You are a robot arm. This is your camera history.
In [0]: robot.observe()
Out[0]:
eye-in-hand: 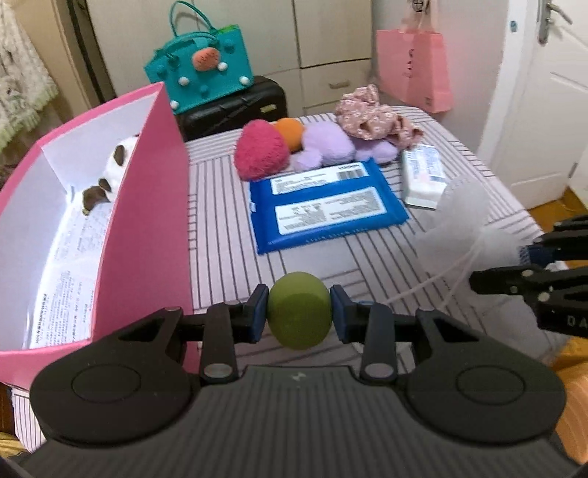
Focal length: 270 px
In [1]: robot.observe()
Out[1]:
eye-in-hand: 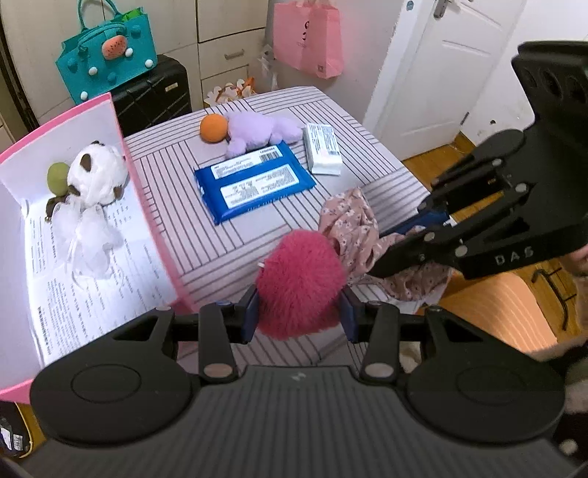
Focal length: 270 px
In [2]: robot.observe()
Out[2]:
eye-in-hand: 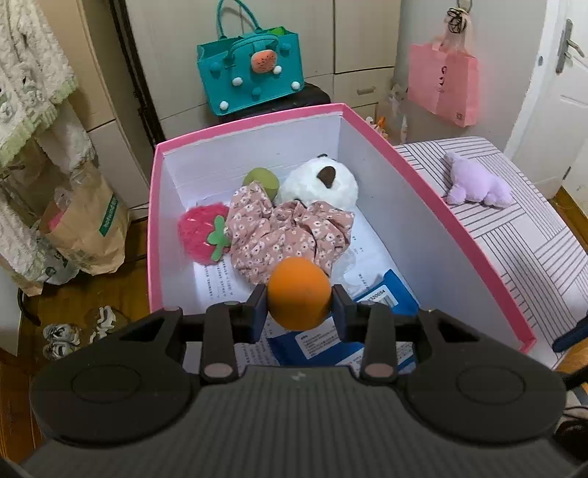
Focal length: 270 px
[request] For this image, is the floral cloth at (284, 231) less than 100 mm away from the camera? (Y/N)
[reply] N.
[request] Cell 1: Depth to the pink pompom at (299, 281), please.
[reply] 143 mm from the camera.
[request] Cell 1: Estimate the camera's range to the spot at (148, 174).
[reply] 325 mm from the camera.
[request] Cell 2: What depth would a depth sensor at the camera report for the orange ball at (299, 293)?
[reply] Depth: 141 mm.
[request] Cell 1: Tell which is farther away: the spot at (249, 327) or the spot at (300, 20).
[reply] It would be the spot at (300, 20).
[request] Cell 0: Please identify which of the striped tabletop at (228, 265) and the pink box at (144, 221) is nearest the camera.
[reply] The pink box is the nearer one.
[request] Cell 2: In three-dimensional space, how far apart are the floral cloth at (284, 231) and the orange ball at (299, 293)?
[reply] 65 mm
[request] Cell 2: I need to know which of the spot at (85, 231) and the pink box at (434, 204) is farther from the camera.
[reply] Looks like the spot at (85, 231).
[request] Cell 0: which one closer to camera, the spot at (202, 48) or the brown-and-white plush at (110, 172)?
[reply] the brown-and-white plush at (110, 172)
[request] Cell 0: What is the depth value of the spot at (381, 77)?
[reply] Maybe 893 mm.
